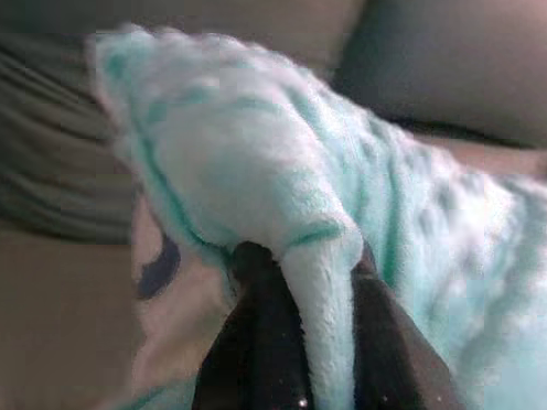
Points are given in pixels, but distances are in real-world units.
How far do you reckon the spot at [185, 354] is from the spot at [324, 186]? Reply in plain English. About 2.3 in apart.
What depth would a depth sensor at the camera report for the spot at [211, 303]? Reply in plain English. It's 4.0 in away.
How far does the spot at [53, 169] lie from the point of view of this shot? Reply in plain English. I'd say 22.6 in.
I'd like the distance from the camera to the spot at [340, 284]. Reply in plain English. Roughly 2.6 in from the viewpoint.
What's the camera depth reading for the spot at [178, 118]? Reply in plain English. It's roughly 4.5 in from the lens.
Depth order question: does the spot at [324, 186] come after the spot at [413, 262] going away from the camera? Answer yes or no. no
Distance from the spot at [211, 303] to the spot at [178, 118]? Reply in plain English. Just about 1.9 in.
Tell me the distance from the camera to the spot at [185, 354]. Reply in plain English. Maybe 4.3 in.
